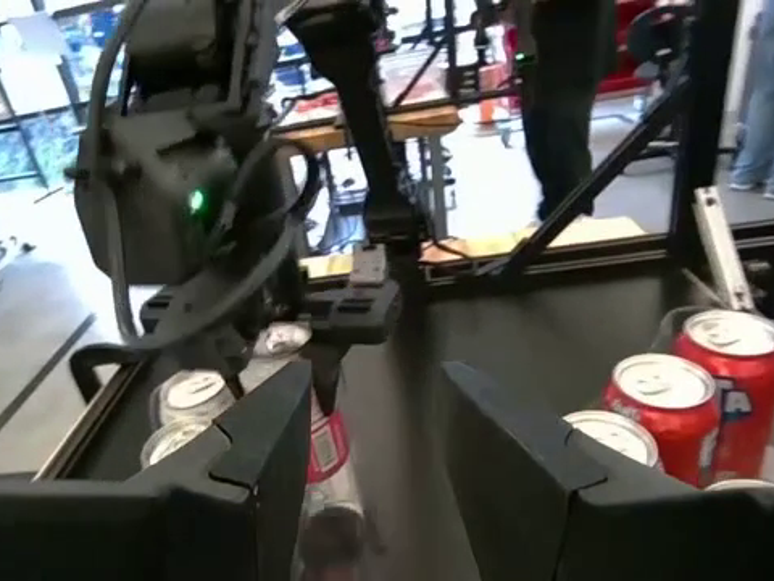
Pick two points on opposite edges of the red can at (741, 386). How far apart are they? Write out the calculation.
True size ≈ 10.8 cm
Opposite edges: (717, 310), (763, 456)
Size in pixels = √((763 − 717)² + (456 − 310)²) = 153 px
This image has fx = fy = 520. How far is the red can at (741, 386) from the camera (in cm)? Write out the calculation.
Distance from the camera = focal length × true size / size in pixels = 520 × 10.8 / 153 = 36.7 cm
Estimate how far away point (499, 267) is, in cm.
72.4
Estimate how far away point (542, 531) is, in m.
0.064
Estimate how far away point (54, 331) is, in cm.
276.4
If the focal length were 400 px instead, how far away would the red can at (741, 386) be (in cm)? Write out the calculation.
Distance from the camera = focal length × true size / size in pixels = 400 × 10.8 / 153 = 28.2 cm
